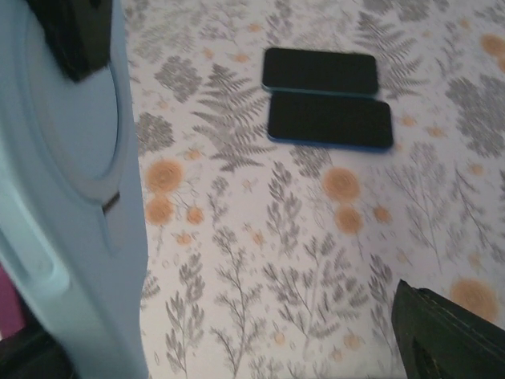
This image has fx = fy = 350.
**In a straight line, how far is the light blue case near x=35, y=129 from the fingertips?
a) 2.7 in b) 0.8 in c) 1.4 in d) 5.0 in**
a) 2.7 in

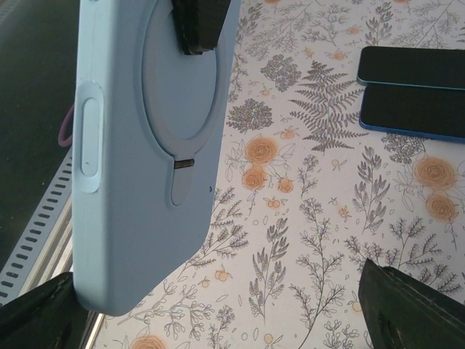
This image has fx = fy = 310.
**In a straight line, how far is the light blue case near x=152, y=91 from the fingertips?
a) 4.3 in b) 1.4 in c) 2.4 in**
c) 2.4 in

